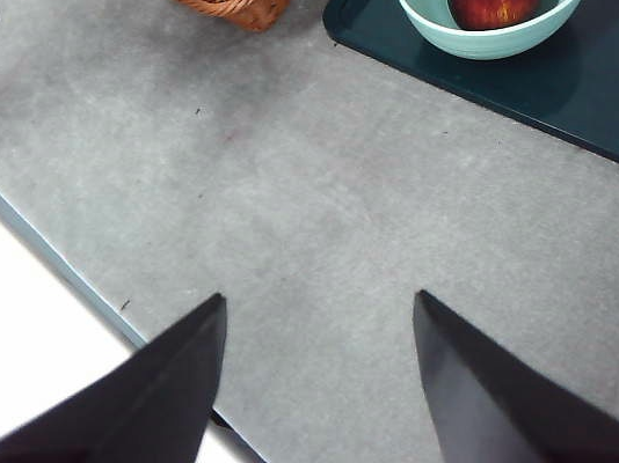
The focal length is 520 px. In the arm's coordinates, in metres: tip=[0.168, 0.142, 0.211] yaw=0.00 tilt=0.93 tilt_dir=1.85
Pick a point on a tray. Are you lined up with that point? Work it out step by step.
Tray: pixel (610, 104)
Spot straight below the gripper: (438, 404)
Offset right in the image ≈ 0.119 m
Offset up in the image ≈ 0.163 m
Image right, in the arm's axes = (cos(yaw), sin(yaw)) = (cos(0.00), sin(0.00)) = (1.000, 0.000)
Image up, in the arm's axes = (-sin(yaw), cos(yaw)) = (0.000, 1.000)
Move = offset right · image right + offset up · image up = 0.119 · (1.000, 0.000) + 0.163 · (0.000, 1.000) = (0.119, 0.163) m
Target = tip + move = (0.168, 0.142) + (0.119, 0.163) = (0.287, 0.305) m
Distance to move = √(0.119² + 0.163²) = 0.202 m
Lined up (within 0.02 m)? 0.202 ≥ 0.02, so no
